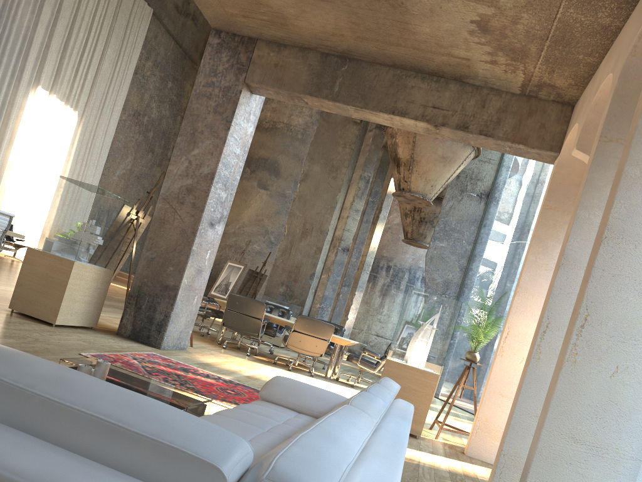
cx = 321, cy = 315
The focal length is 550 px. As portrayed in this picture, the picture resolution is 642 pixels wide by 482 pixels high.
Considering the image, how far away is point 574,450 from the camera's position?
2965 millimetres

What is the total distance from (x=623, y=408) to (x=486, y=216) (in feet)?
73.5

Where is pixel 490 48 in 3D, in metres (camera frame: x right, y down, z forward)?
(1.61, -2.53, 5.22)

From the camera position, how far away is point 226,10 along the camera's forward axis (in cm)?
607

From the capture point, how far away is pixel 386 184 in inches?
672

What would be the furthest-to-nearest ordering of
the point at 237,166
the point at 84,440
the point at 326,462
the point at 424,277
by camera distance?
1. the point at 424,277
2. the point at 237,166
3. the point at 326,462
4. the point at 84,440

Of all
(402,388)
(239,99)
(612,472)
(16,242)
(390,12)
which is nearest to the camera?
(612,472)

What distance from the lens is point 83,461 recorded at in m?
0.85

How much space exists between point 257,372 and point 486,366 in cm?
1993

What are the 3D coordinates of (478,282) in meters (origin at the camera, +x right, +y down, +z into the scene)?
(12.03, -2.55, 42.02)

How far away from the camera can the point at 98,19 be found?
1556 centimetres

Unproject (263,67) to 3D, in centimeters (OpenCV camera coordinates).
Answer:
(-68, -291, 648)

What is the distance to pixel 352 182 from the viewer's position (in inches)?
495

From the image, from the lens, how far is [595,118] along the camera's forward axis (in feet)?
15.8

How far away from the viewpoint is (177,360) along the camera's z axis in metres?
6.13

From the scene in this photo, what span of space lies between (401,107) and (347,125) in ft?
25.1

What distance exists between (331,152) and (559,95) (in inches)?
325

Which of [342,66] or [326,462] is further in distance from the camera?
[342,66]

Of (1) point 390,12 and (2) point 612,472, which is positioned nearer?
(2) point 612,472

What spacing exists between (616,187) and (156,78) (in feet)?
63.3

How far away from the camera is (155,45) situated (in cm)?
1856

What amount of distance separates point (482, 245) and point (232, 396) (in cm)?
2024

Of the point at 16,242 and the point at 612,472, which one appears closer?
the point at 612,472
